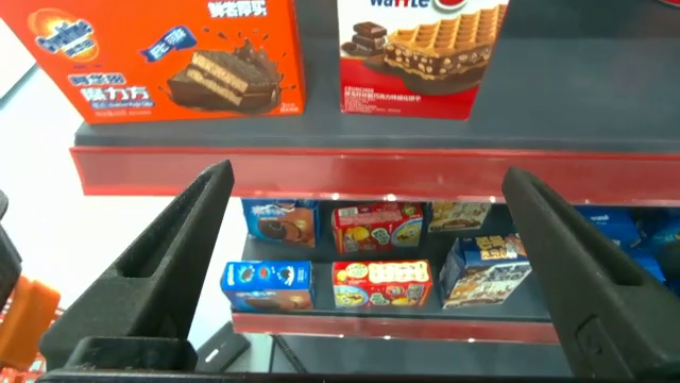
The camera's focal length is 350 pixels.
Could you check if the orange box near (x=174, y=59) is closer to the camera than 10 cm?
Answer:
No.
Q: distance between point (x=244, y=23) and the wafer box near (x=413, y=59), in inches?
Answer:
4.2 in.
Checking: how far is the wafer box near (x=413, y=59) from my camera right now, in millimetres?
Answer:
223 mm.
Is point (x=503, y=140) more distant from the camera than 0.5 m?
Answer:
No.
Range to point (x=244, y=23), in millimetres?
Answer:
204 mm.
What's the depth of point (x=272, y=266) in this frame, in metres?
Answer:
0.533 m.
